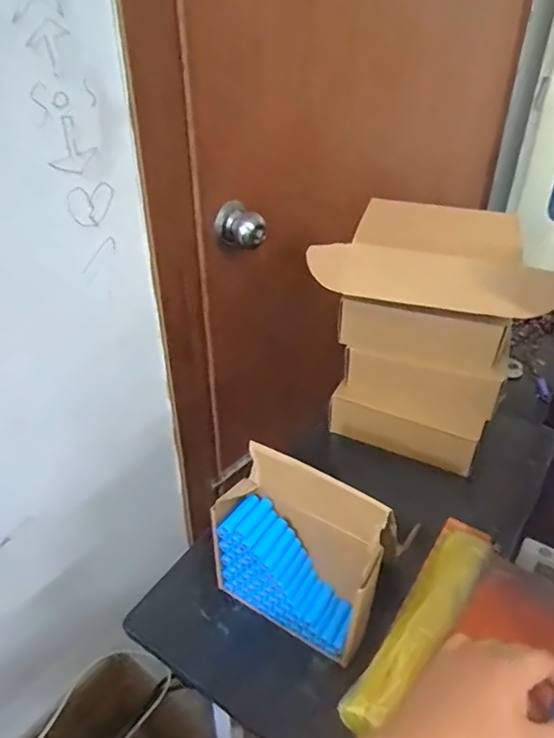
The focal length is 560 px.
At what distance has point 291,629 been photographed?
0.585 metres

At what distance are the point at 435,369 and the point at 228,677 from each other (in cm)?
44.4

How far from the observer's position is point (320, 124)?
3.030 ft

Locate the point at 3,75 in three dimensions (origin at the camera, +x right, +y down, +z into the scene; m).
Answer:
(-0.227, -0.244, 0.461)

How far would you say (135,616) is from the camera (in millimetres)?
608

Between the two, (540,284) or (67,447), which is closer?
(540,284)

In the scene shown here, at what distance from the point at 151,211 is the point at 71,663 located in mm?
731

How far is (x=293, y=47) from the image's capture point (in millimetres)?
807

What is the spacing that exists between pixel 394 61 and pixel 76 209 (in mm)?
710

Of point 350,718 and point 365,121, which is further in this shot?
point 365,121

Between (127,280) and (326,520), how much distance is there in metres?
0.416

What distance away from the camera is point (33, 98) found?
54.0 cm

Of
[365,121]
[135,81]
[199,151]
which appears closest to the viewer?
[135,81]

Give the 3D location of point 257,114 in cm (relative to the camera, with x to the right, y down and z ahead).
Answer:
(-2.8, -36.8, 80.0)

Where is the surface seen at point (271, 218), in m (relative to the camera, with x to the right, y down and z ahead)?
(-0.008, -0.250, 0.923)

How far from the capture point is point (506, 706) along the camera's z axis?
1.222ft

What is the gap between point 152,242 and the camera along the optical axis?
0.746m

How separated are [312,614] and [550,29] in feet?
5.001

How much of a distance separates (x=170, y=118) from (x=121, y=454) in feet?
1.683

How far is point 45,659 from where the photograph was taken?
0.871 metres

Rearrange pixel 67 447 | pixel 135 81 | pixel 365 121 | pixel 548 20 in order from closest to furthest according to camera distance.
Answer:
pixel 135 81, pixel 67 447, pixel 365 121, pixel 548 20

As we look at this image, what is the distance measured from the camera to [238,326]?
40.52 inches

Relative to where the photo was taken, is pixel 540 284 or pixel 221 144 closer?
pixel 540 284
